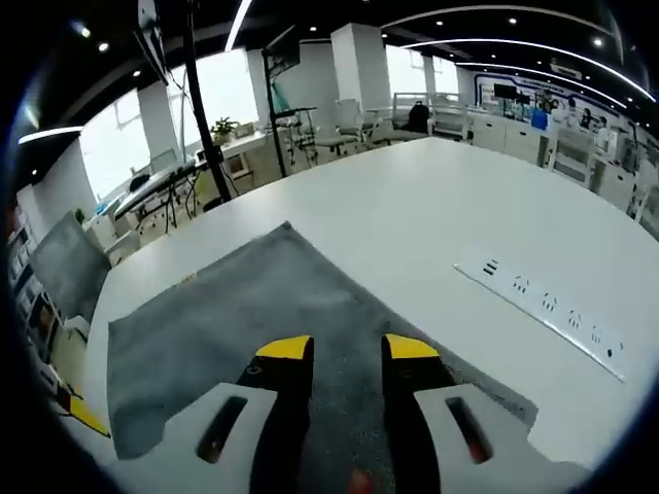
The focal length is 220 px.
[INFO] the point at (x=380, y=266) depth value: 235 mm
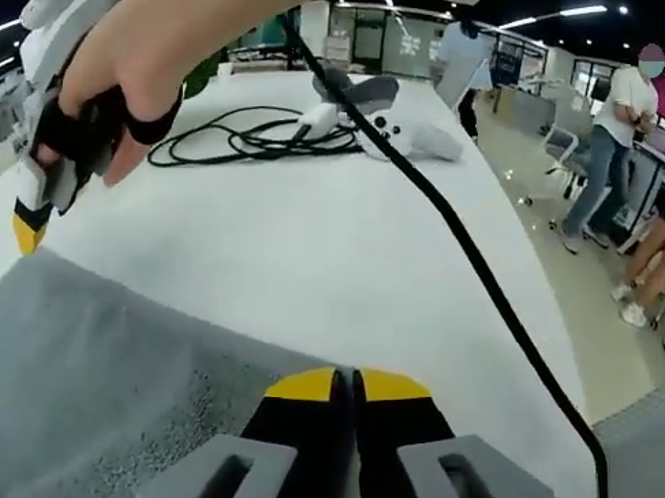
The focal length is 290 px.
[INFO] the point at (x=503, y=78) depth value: 4389 mm
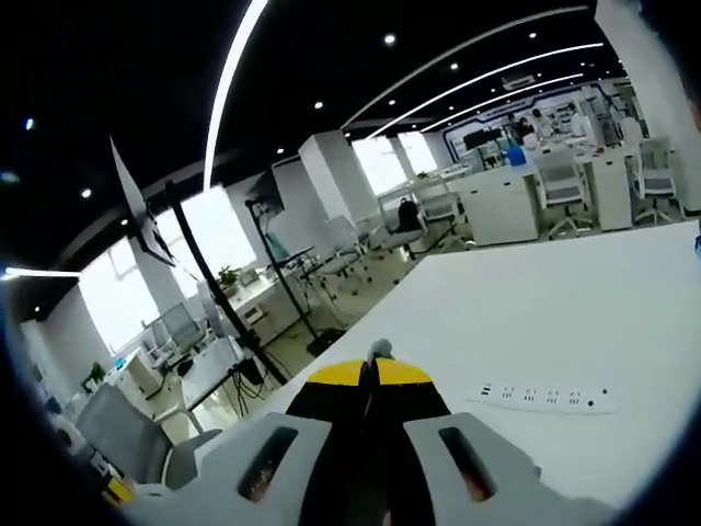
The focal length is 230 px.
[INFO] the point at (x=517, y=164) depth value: 2384 mm
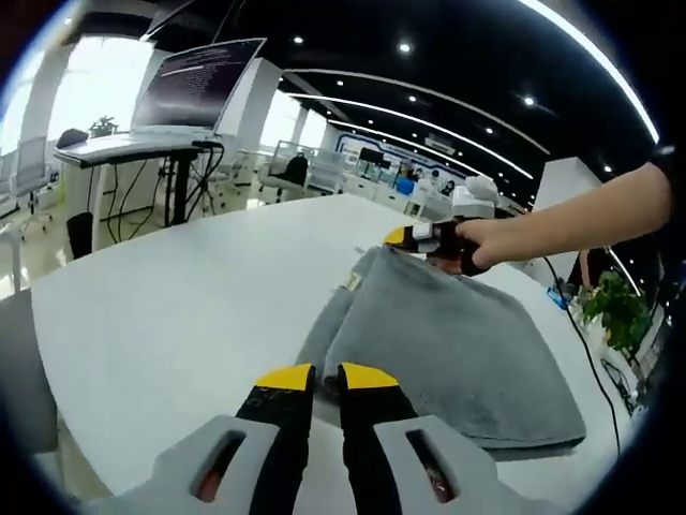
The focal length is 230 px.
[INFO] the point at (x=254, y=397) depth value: 74 mm
